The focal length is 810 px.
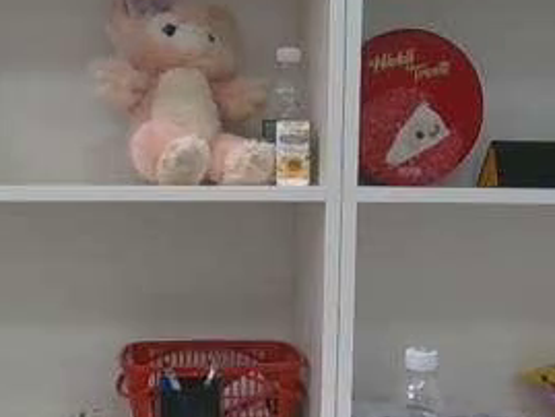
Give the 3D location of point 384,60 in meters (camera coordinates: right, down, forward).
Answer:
(0.146, -0.200, 1.161)

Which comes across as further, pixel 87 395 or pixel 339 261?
pixel 87 395

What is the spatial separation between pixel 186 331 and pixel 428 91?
489mm

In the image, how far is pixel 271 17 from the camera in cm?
121.0

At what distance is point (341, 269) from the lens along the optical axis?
99.1 centimetres

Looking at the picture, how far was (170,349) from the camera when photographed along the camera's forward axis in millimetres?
1188

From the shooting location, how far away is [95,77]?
1.03 metres

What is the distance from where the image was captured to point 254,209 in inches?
47.85

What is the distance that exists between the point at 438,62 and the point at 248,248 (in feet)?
1.23

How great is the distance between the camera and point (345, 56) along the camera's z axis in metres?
0.99

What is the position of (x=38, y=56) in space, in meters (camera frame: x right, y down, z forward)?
(-0.343, -0.215, 1.166)

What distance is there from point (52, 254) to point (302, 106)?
422 mm

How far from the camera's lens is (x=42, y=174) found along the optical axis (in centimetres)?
117.1

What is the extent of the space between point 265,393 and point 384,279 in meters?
0.30

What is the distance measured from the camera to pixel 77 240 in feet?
3.86

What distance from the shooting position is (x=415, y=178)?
1169 millimetres

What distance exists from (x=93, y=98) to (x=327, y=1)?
376mm

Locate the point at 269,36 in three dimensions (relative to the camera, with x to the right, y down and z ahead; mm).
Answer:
(-14, -246, 1210)

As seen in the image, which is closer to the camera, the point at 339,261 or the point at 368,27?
the point at 339,261

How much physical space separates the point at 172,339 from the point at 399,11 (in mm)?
588

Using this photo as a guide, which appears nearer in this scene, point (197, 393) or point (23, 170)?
point (197, 393)
